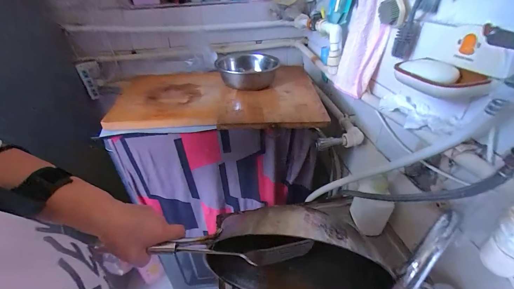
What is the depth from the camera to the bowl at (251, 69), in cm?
68.0
